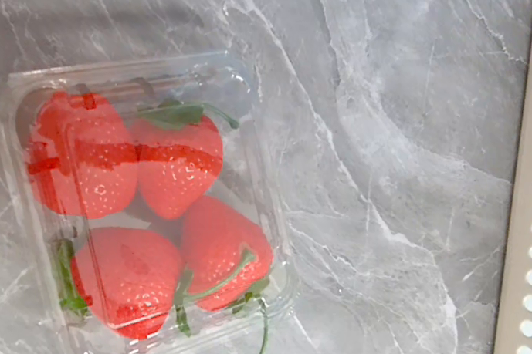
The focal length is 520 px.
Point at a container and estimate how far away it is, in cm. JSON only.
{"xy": [135, 158], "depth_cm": 18.5}
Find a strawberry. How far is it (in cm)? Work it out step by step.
Position in the image: (79, 155)
Edge pixels: (81, 95), (81, 216)
Span in the image = 216 - 95 = 121 px
True span ≈ 3.8 cm
Depth = focal length × true span / span in the image = 520 × 3.8 / 121 = 16.3 cm
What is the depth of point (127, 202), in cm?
18.3
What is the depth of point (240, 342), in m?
0.247
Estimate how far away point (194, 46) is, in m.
0.238
